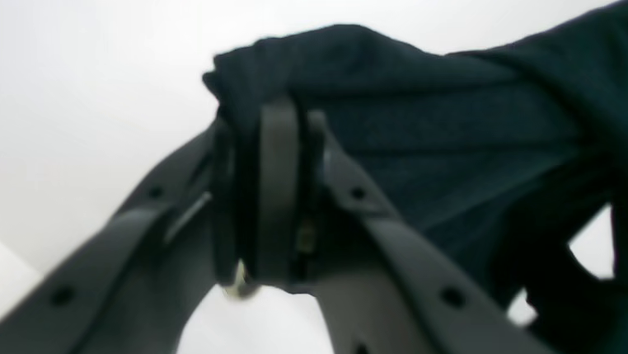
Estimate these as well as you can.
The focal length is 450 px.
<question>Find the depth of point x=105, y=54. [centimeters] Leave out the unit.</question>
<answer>52.5</answer>
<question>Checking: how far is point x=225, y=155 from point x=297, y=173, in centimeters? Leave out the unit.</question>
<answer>1.7</answer>
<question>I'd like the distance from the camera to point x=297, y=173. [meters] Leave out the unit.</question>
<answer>0.101</answer>
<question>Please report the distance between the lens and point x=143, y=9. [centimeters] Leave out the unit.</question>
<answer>49.1</answer>
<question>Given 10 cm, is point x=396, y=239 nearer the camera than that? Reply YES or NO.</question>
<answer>YES</answer>
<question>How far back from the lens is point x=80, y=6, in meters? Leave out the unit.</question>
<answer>0.470</answer>
